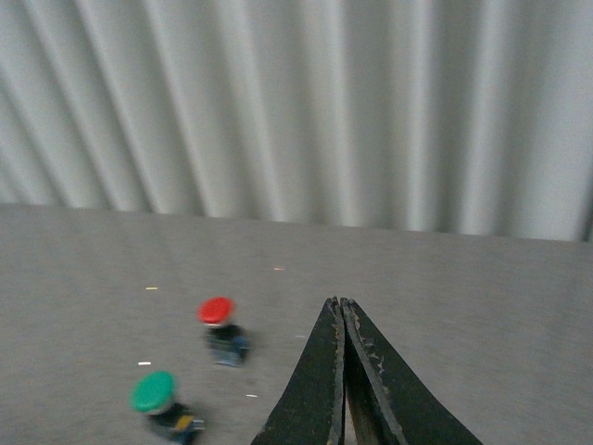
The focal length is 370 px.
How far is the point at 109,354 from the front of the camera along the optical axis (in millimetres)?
469

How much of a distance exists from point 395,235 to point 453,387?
30.1 centimetres

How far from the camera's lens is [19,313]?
57.8cm

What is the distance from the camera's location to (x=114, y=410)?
393 millimetres

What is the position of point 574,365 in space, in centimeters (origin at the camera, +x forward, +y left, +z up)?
(36.2, -27.4, -13.8)

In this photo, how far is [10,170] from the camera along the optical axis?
2.942 ft

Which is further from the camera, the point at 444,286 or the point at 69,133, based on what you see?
the point at 69,133

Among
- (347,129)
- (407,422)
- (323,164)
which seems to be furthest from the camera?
(323,164)

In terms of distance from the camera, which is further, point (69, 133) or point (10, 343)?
point (69, 133)

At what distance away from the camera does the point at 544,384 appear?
350 mm

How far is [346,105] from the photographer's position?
56.3cm

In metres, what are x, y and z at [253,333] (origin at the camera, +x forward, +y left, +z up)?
(0.468, 0.055, -0.135)

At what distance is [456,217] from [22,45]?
2.732ft

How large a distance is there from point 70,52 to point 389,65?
0.56 meters

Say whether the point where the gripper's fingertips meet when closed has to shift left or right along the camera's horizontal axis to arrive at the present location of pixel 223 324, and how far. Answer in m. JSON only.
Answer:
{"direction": "left", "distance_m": 0.085}

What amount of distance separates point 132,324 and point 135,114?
385 mm

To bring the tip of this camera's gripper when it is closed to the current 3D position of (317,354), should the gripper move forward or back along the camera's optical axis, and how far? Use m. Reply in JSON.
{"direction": "back", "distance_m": 0.025}

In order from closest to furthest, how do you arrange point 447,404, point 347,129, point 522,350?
point 447,404
point 522,350
point 347,129

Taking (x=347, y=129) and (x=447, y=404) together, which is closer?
(x=447, y=404)

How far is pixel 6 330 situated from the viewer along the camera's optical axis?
0.55 meters

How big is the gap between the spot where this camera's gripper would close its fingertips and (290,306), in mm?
413

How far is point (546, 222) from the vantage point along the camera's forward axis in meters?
0.55

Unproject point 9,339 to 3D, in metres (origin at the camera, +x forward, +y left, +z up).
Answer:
(0.528, 0.415, -0.163)

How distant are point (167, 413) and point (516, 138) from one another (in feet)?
1.78

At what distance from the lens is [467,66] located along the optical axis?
19.21 inches

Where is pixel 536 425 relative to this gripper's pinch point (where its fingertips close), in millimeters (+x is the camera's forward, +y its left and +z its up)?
(218, -200, -151)

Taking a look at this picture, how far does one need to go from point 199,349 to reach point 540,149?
0.53 meters
